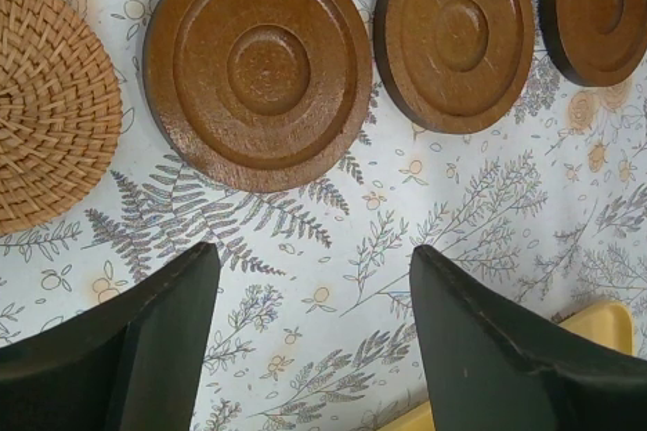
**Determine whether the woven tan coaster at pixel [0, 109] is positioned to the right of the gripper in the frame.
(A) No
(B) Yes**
(A)

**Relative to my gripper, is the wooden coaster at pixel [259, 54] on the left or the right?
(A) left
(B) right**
(A)

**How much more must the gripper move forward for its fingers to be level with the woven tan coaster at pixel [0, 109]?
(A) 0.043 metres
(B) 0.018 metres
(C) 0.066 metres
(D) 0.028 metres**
(C)

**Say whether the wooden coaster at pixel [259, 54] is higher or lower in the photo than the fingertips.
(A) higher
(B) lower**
(A)

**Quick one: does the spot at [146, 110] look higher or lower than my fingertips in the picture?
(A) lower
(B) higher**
(B)

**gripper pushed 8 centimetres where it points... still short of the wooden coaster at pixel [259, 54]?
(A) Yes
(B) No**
(A)

